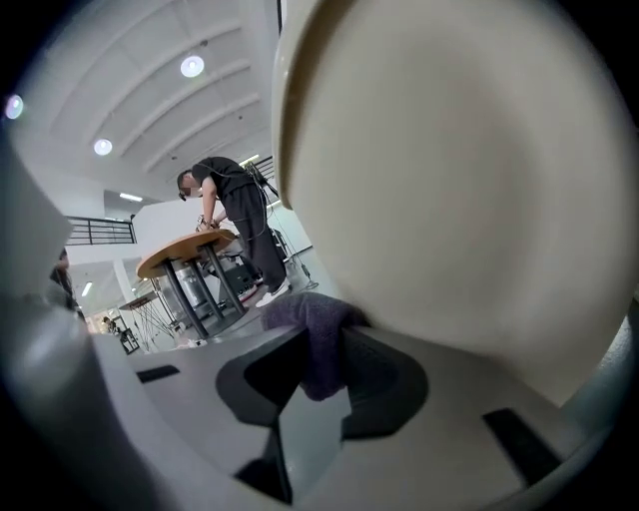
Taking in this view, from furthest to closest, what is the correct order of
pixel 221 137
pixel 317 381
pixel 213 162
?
pixel 221 137 > pixel 213 162 > pixel 317 381

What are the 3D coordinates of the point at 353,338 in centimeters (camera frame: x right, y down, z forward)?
(2.0, 5.5, 8.5)

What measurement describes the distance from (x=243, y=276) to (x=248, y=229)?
113.7 cm

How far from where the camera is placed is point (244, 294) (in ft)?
6.045

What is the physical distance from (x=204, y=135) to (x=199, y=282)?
5943 millimetres

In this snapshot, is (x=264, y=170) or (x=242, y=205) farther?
(x=264, y=170)

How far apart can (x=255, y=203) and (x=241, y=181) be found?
21.7cm

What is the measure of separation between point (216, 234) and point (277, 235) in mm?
1581

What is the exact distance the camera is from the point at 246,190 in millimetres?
1075

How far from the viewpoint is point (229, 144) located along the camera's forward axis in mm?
4922

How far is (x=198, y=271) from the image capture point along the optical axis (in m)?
1.336

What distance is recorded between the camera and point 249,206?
3.563 feet

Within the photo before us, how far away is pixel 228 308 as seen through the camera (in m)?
1.757

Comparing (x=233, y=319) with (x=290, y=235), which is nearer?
(x=233, y=319)

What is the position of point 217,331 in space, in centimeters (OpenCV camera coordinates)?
(-85.8, 67.3, 100.7)

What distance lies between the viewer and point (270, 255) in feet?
3.776

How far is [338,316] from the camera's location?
10.1cm
